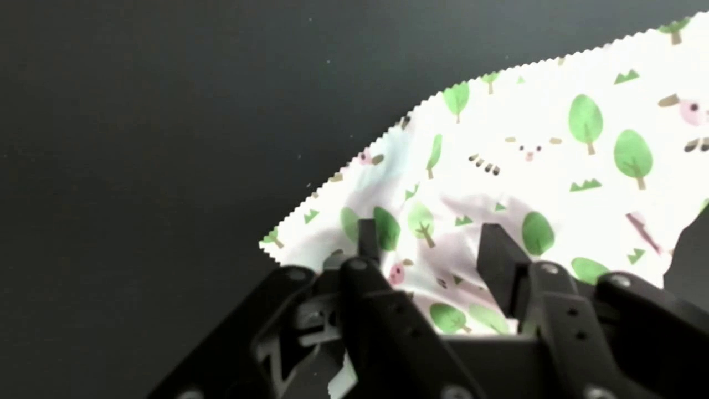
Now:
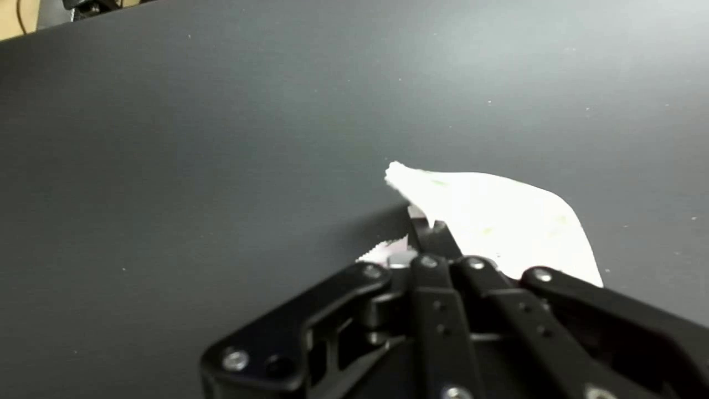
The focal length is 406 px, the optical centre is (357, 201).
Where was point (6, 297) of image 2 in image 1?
out of view
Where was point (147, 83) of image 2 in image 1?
out of view
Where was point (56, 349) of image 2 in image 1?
out of view
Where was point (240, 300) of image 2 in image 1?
[85, 256]
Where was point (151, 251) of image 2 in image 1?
out of view
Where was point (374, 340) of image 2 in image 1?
on the gripper
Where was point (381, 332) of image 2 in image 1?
on the gripper
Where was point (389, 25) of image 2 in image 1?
out of view
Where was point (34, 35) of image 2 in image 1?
out of view
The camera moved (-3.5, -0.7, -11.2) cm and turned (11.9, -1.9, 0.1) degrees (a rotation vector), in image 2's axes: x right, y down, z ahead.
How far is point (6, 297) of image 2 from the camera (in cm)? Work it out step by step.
Same point in image 1: out of view, so can't triangulate
Depth by eye ≈ 30.1 cm
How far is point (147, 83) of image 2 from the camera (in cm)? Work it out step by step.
Same point in image 1: out of view, so can't triangulate
Depth by eye ≈ 29.2 cm
